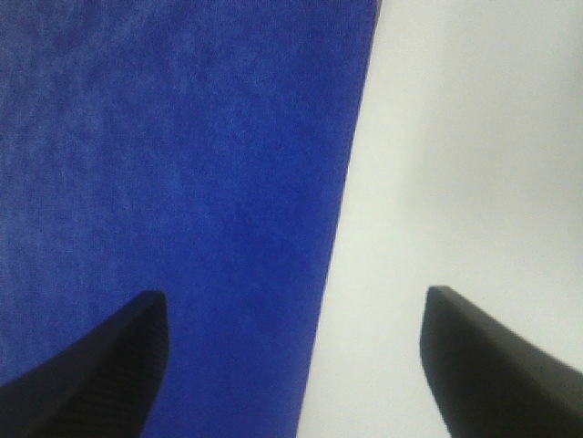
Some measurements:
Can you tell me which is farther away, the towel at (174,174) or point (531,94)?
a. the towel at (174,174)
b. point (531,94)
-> a
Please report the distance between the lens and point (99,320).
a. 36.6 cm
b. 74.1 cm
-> a
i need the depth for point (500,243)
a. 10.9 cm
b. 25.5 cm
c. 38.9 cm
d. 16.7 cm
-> b
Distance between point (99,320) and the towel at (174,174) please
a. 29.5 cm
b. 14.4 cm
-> b
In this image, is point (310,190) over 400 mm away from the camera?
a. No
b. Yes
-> a
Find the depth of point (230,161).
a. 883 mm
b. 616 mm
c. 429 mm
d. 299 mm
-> d
